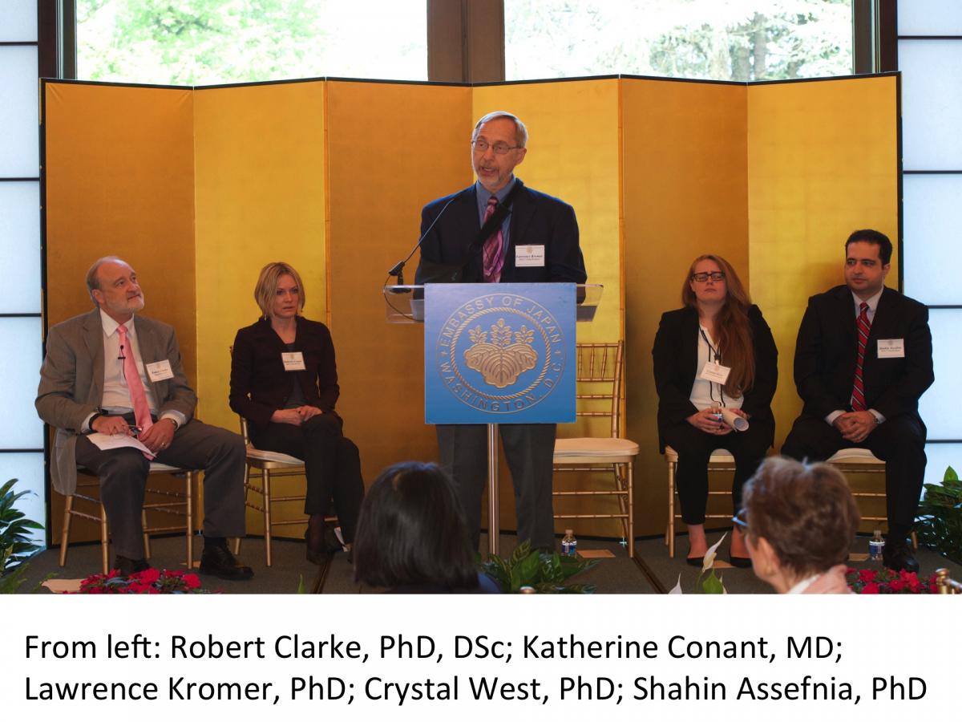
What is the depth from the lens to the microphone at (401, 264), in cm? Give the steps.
Opposite edges: (451, 195), (393, 286)
Physical size across the view ~ 34.9 cm
Apparent size = sqrt((451 - 393)**2 + (286 - 195)**2) = 108 px
Focal length ~ 1010 px
Distance = focal length * physical size / apparent size = 1010 * 34.9 / 108 = 326.4 cm
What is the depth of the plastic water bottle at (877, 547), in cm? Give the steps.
Opposite edges: (876, 529), (876, 561)
Physical size across the view ~ 14.1 cm
Apparent size = 561 - 529 = 32 px
Distance = focal length * physical size / apparent size = 1010 * 14.1 / 32 = 445.0 cm
